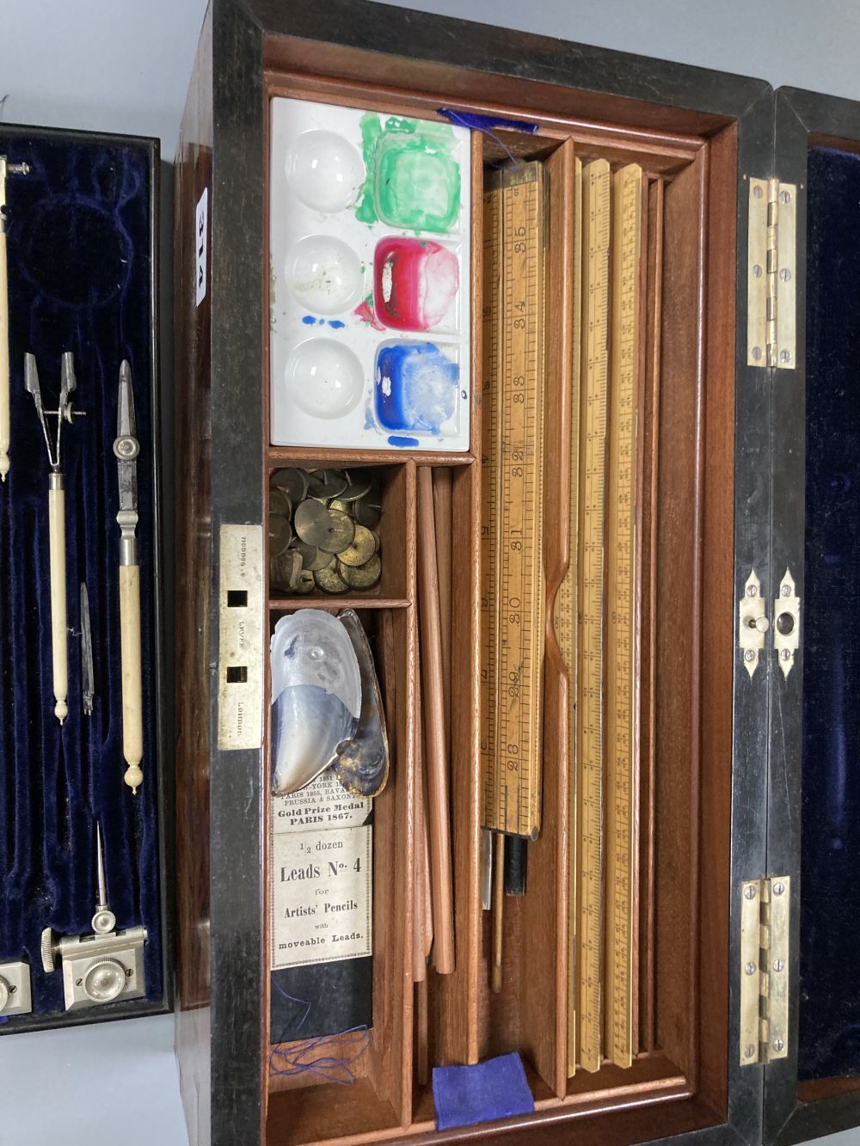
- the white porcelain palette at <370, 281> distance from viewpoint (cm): 42.3
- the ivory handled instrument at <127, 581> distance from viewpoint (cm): 47.4
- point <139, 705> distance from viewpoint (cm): 47.7
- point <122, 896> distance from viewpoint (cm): 48.5
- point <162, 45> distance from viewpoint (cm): 49.8
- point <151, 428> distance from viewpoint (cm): 48.4
